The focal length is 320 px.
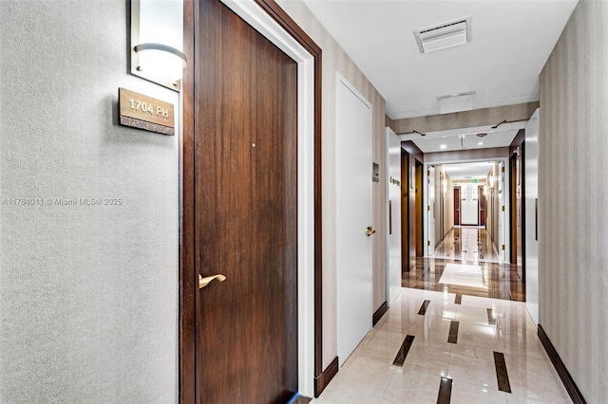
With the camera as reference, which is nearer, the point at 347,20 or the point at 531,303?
the point at 347,20

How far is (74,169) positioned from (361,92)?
2.62 metres

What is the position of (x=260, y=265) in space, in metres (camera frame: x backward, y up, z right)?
(-1.72, -0.34, -0.23)

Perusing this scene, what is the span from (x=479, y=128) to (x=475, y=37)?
203 cm

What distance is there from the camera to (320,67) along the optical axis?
213 cm

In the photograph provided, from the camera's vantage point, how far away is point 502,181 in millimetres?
6887

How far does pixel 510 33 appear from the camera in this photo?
7.57ft

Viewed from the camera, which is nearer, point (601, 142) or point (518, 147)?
point (601, 142)

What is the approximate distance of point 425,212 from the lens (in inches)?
279

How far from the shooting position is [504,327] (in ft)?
10.5

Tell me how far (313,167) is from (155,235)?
1.20 meters

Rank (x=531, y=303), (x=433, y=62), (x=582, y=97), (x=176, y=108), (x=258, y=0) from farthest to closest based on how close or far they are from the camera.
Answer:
(x=531, y=303) > (x=433, y=62) > (x=582, y=97) > (x=258, y=0) > (x=176, y=108)

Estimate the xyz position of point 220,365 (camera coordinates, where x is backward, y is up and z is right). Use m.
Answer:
(-1.45, -0.74, -0.38)

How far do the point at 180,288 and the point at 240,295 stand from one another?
1.61 ft

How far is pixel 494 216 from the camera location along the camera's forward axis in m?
8.98

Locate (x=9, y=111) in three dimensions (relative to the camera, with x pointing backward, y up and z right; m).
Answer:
(-0.72, 0.20, -0.66)

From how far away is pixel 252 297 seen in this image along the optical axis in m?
1.66

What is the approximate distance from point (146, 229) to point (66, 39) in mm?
559

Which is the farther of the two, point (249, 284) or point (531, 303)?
point (531, 303)

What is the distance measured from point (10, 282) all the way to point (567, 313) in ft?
9.48

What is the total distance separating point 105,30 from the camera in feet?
3.00

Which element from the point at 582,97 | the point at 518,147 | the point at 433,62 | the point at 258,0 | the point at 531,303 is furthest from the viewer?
the point at 518,147

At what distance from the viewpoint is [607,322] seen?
154 centimetres
